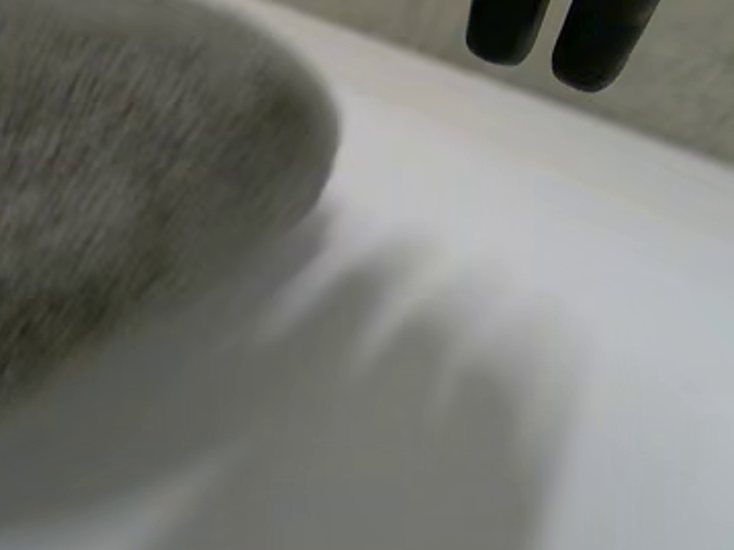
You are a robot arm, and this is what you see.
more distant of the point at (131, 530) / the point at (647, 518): The point at (647, 518).
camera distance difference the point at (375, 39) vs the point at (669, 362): 22.8 centimeters.
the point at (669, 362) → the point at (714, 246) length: 11.4 centimeters.
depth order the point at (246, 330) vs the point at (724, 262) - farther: The point at (724, 262).
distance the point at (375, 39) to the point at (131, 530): 44.1 centimeters.
